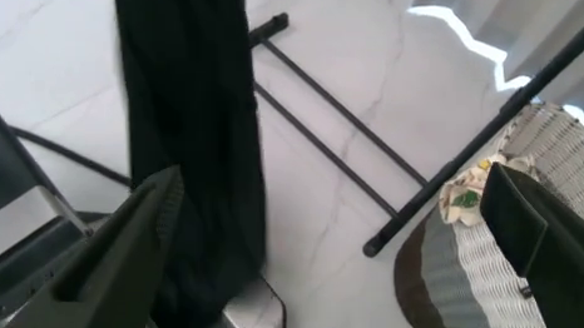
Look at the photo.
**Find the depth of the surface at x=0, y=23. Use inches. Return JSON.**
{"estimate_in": 47.3}

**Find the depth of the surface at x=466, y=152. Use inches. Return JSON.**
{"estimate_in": 33.7}

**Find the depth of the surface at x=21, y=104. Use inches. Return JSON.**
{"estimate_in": 43.3}

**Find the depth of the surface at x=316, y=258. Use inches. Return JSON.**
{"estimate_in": 40.6}

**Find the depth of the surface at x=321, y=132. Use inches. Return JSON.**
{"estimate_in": 47.5}

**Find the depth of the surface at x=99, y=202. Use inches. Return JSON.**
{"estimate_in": 39.8}

